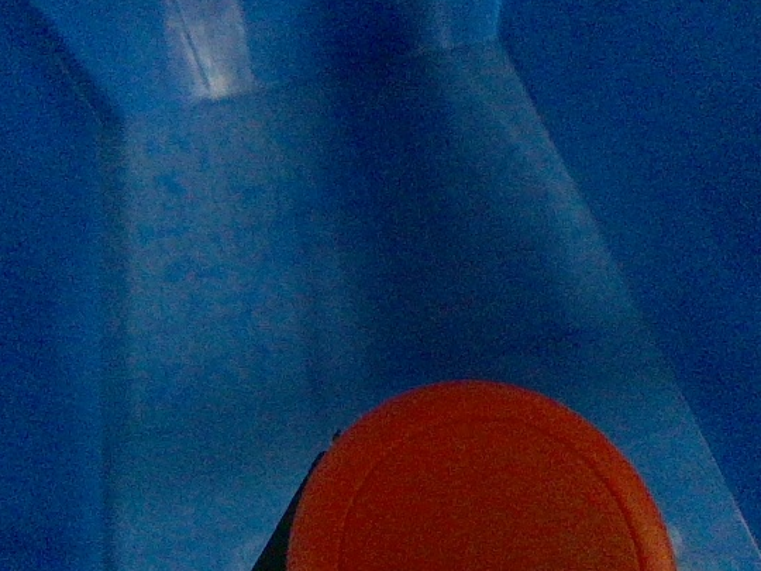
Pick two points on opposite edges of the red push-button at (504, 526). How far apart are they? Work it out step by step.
Physical size ≈ 4.2 cm
Edge pixels: (292, 526), (664, 526)
Size in pixels = 664 - 292 = 372 px
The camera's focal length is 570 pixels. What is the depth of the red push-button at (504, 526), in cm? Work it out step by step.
Distance = focal length * physical size / size in pixels = 570 * 4.2 / 372 = 6.4 cm
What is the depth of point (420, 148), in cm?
39.3
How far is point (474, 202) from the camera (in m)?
0.371
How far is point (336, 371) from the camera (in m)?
0.327
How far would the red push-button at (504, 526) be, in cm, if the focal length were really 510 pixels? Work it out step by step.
Distance = focal length * physical size / size in pixels = 510 * 4.2 / 372 = 5.8 cm
